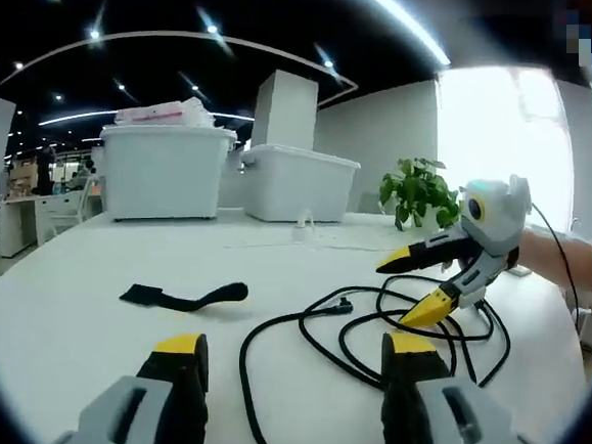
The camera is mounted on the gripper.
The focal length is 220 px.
(1) I need the actual distance from pixel (414, 233) to the potted plant at (421, 191), not the on-screen one. Measure in cm.
Solution: 16.8 cm
(2) I need the actual distance from the black Velcro strap at (229, 292) to pixel (298, 372), not the on-screen one. Measure in cm.
Solution: 9.2 cm
(3) I need the actual distance from pixel (222, 227) to pixel (215, 102), not the on-screen one. Measure in cm.
Solution: 465.5 cm
(4) I need the actual distance from pixel (372, 318) to pixel (324, 219), not the on-screen one. Measure in cm.
Solution: 61.1 cm
(5) Find the distance between the black Velcro strap at (229, 292) and the camera. Measure in cm.
Solution: 17.8 cm
(6) How much distance separates the camera from pixel (372, 318)? Measure in cm.
Solution: 18.9 cm
(7) When you look at this photo, can you tell me which of the two, pixel (471, 143) or pixel (298, 372), is positioned farther away from the camera that took it?
Solution: Pixel (471, 143)
